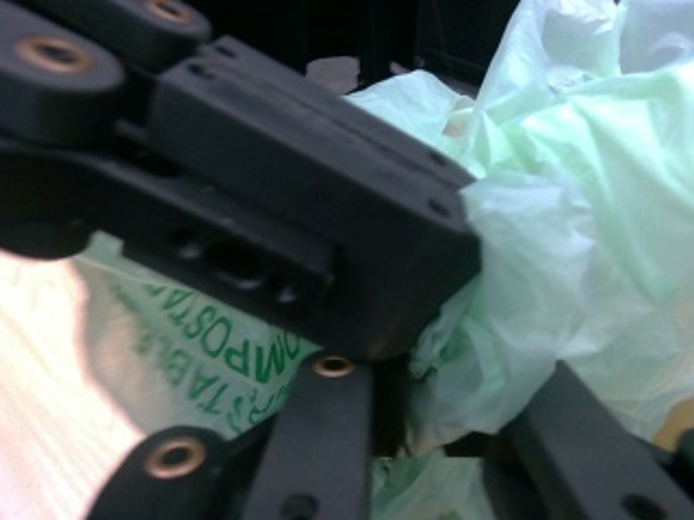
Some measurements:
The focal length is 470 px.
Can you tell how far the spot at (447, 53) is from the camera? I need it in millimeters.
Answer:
~1712 millimeters.
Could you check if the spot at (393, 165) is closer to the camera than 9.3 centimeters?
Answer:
Yes.
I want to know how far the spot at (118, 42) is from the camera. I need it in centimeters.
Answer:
~8.2 centimeters.
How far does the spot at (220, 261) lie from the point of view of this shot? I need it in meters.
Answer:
~0.065 meters.
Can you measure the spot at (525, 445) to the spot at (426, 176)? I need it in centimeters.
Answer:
~4.1 centimeters.
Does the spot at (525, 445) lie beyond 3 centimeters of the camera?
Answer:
Yes.
